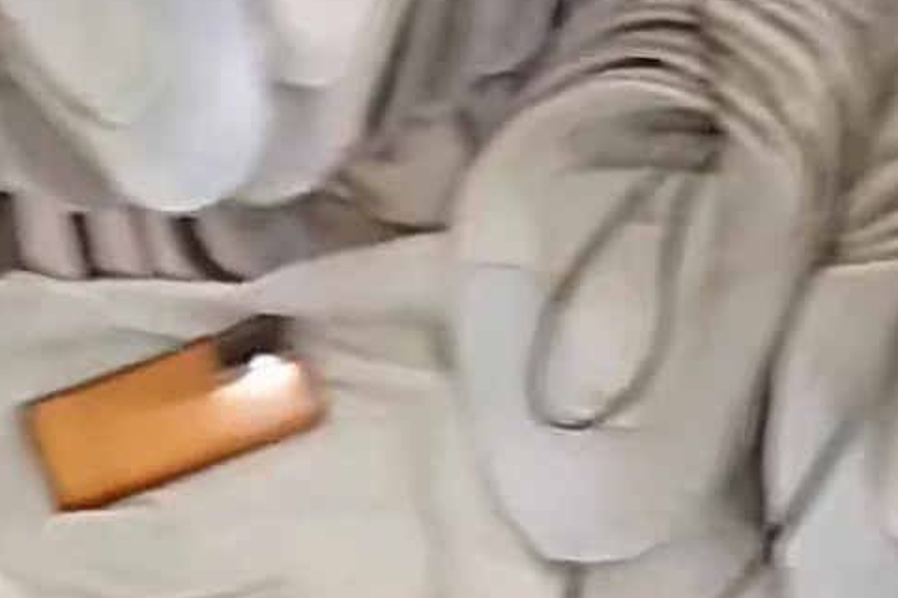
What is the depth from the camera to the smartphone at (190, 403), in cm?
80.9
